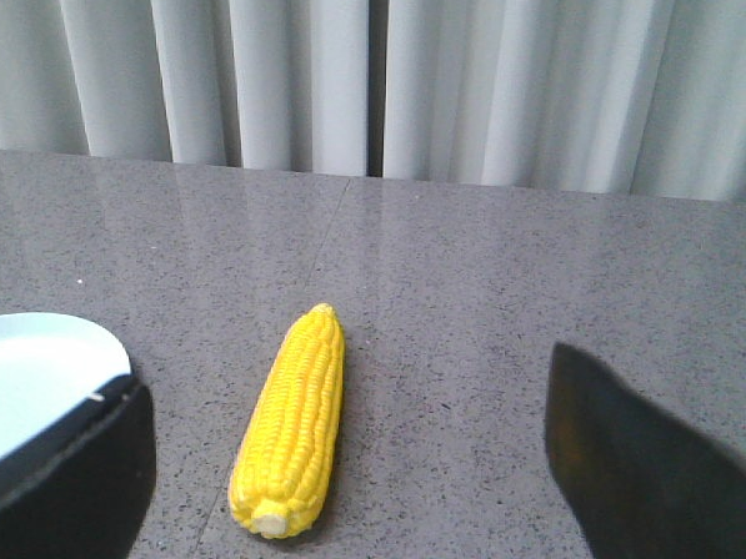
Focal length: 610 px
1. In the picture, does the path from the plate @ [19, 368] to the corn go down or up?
down
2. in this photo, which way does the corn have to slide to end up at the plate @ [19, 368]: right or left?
left
